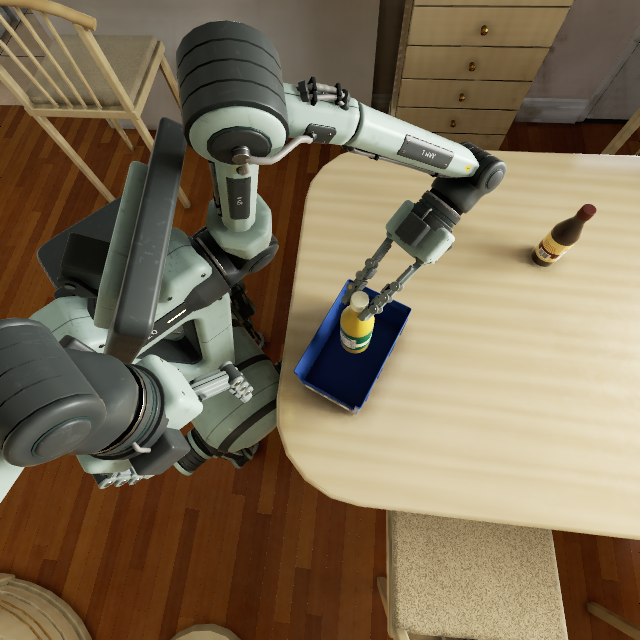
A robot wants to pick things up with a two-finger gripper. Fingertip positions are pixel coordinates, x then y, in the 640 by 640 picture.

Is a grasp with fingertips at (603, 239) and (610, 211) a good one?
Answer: No

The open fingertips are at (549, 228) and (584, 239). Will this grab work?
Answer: No

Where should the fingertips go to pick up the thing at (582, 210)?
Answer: [[567, 217], [592, 222]]

